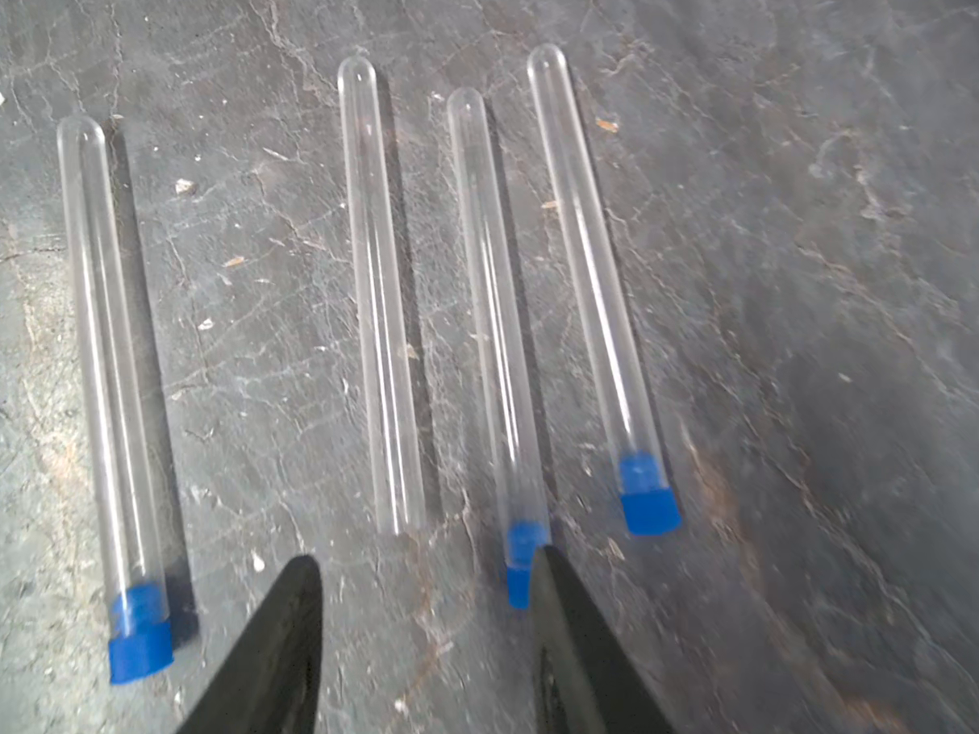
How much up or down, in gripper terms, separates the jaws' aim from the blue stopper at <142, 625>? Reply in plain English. To line the gripper up with the blue stopper at <142, 625> in its own frame, it must move 0.058m down.
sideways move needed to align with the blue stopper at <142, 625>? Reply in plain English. The side offset from the fingertips to the blue stopper at <142, 625> works out to 0.078m to the left.
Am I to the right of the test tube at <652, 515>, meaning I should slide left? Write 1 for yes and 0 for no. 0
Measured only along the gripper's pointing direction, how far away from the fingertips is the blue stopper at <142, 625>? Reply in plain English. Measured along the approach axis, the fingertips are short of the blue stopper at <142, 625> by 0.033m.
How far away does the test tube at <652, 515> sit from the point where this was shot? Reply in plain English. The depth of the test tube at <652, 515> is 0.167m.
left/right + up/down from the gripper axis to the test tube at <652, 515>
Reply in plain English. The alignment correction needed for the test tube at <652, 515> in the end effector's frame is 0.072m to the right and 0.044m down.
